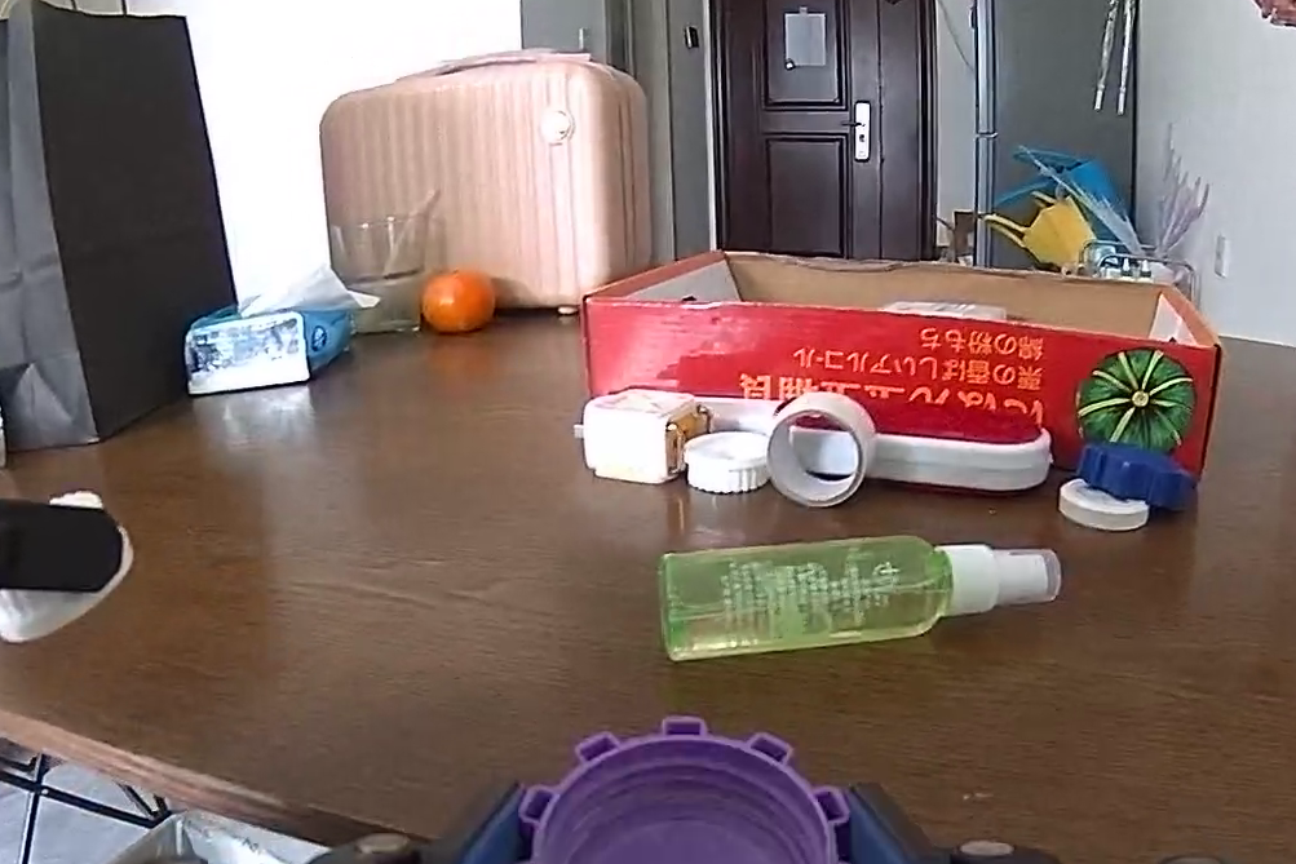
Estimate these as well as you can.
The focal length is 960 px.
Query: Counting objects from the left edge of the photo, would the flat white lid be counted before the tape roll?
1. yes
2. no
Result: 2. no
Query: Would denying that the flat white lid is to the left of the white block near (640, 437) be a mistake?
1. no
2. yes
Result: 1. no
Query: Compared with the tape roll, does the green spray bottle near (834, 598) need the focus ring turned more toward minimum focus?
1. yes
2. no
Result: 1. yes
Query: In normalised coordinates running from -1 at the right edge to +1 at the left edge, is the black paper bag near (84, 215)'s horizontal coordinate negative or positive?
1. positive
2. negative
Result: 1. positive
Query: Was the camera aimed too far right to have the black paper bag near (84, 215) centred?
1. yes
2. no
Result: 1. yes
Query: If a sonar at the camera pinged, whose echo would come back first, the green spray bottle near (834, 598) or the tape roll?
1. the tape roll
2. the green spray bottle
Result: 2. the green spray bottle
